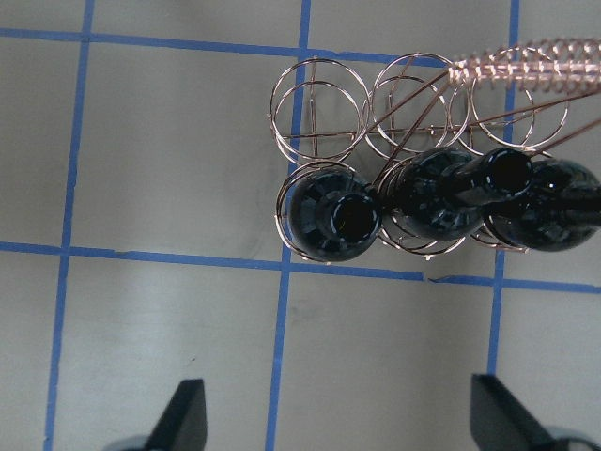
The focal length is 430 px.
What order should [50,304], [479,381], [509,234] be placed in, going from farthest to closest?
[50,304] → [509,234] → [479,381]

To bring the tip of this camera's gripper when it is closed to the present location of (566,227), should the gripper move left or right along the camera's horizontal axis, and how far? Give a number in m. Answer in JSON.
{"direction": "right", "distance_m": 0.174}

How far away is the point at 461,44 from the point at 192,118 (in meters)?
0.31

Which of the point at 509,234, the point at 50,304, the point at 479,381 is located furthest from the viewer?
the point at 50,304

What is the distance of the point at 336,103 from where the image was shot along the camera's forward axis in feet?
1.59

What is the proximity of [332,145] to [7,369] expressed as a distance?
1.444 feet

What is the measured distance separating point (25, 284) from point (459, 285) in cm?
48.2

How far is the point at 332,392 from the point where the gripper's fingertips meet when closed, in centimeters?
34.7

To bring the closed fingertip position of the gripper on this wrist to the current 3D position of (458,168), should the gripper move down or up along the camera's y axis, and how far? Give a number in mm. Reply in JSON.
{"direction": "up", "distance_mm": 95}

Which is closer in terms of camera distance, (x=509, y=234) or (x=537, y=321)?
(x=509, y=234)

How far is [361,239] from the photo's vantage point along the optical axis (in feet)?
0.76

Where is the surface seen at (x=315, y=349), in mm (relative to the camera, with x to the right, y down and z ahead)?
(11, 140, 482)

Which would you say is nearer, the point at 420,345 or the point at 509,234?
the point at 509,234

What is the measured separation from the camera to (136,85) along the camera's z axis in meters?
0.48

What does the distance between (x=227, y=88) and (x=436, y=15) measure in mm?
249

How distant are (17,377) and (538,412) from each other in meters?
0.58

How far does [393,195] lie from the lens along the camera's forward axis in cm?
34.7

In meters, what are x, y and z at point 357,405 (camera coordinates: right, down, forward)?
(0.057, 0.203, 0.482)

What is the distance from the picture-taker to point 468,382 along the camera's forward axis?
48.3 cm

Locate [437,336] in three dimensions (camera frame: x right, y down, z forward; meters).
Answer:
(0.146, 0.127, 0.484)

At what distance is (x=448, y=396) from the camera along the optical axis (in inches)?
19.02

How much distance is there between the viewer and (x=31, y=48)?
0.48 metres

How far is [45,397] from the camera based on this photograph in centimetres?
47.8

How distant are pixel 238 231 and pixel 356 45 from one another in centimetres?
24.6

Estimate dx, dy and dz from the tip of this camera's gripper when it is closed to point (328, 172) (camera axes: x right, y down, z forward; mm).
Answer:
(6, -98, 165)

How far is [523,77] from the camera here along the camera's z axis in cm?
17.5

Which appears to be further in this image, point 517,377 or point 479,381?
point 517,377
